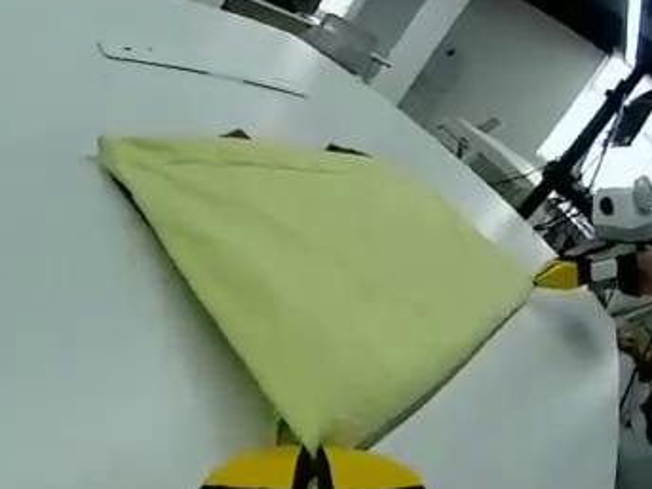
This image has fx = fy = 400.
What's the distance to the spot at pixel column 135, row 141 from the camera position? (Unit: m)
About 0.211 meters from the camera.
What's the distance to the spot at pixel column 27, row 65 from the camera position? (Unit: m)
About 0.241 meters from the camera.
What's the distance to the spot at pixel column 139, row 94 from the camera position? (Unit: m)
About 0.293 meters from the camera.
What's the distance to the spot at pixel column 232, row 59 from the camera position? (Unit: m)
About 0.513 meters from the camera.
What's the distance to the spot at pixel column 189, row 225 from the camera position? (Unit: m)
About 0.178 meters from the camera.
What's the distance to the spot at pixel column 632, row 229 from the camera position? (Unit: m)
About 0.353 meters from the camera.
